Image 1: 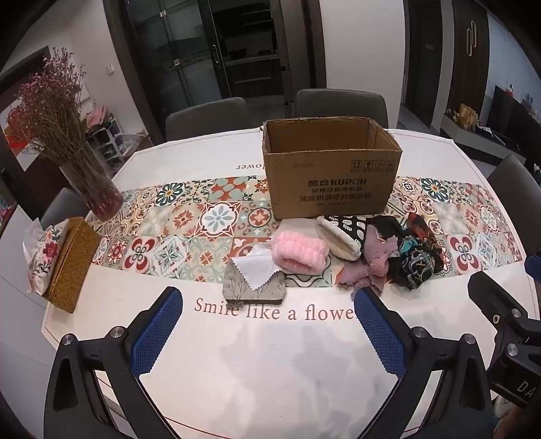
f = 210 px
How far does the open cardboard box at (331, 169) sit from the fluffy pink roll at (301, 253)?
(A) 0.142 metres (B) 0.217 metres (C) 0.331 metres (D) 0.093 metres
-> (A) 0.142 metres
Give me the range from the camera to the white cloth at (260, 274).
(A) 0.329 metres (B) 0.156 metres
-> (A) 0.329 metres
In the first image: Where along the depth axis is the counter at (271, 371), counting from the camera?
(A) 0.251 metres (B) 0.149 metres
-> (A) 0.251 metres
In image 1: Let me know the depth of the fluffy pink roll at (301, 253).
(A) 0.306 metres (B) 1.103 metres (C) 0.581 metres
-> (A) 0.306 metres
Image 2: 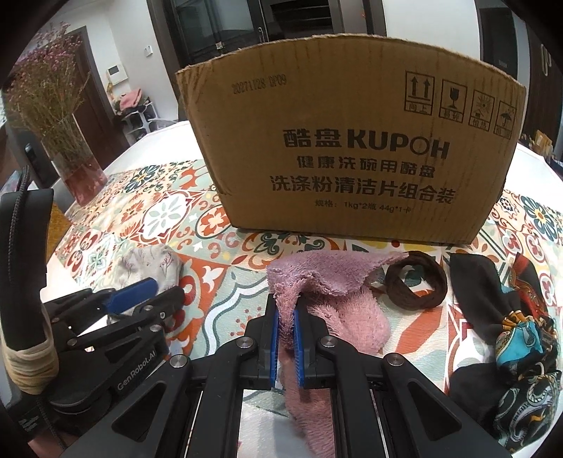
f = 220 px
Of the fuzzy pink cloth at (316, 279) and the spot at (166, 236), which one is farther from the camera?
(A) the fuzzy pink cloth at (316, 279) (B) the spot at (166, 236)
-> (B) the spot at (166, 236)
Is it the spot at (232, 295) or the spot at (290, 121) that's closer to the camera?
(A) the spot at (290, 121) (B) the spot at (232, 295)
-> (A) the spot at (290, 121)
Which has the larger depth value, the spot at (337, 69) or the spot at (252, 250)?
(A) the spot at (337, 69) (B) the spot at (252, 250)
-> (B) the spot at (252, 250)
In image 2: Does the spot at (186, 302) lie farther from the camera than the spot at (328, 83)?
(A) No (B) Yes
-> (B) Yes
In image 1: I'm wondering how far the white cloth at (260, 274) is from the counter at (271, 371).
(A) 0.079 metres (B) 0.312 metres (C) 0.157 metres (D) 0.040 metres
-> (C) 0.157 metres
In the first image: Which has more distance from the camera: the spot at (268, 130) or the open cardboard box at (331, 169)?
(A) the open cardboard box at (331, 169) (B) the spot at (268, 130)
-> (B) the spot at (268, 130)
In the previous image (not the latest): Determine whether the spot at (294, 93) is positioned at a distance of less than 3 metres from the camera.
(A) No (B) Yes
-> (B) Yes
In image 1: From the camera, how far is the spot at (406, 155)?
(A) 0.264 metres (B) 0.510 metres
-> (B) 0.510 metres
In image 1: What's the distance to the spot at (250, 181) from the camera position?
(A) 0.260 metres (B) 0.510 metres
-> (B) 0.510 metres
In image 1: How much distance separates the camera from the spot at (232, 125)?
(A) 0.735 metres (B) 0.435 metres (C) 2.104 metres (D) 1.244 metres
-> (A) 0.735 metres
